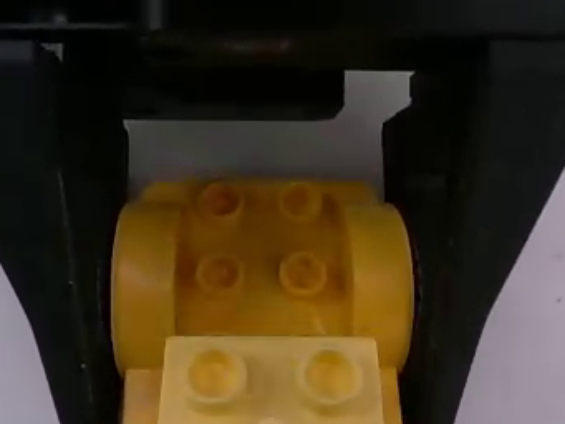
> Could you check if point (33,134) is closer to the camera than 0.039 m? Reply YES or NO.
NO.
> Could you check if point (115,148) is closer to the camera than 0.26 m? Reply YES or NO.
YES.
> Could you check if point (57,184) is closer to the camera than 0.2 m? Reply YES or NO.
YES.
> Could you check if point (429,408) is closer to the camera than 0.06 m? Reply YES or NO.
NO.
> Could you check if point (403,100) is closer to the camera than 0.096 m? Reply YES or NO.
NO.
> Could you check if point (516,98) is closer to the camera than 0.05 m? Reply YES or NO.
NO.
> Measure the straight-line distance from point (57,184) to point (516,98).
0.069 m.
